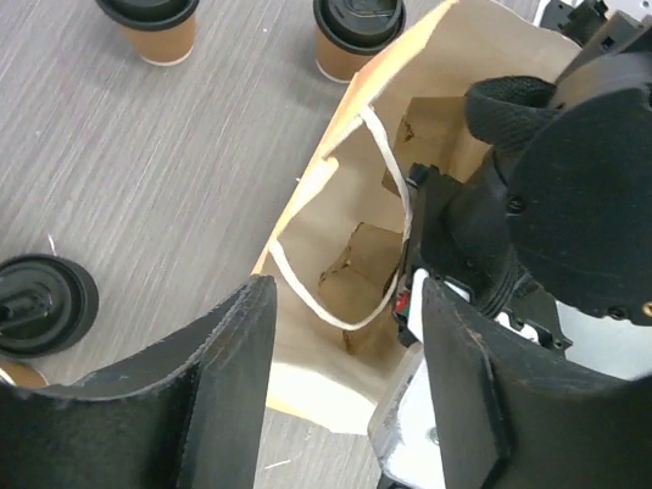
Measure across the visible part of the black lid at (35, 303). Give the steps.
True span ≈ 8.4 cm
Opposite edges: (35, 255), (35, 355)
Span in pixels = 355 − 255 = 100 px
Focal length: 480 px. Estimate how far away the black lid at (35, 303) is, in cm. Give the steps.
Distance from the camera = focal length × true span / span in pixels = 480 × 8.4 / 100 = 40.3 cm
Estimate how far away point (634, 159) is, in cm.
10.2
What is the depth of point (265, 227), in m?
0.489
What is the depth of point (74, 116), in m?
0.467
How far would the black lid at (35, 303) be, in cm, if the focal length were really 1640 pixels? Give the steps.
Distance from the camera = focal length × true span / span in pixels = 1640 × 8.4 / 100 = 137.8 cm
